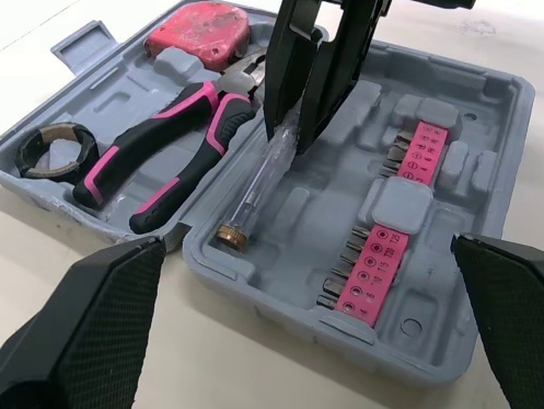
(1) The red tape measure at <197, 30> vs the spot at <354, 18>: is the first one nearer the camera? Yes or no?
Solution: no
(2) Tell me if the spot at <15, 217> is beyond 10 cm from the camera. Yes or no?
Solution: yes
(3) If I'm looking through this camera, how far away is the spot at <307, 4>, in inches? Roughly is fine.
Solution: 7 in
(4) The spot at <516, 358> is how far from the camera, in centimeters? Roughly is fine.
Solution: 8 cm
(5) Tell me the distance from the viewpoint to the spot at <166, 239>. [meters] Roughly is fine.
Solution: 0.19 m
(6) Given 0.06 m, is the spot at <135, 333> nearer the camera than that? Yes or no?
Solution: no
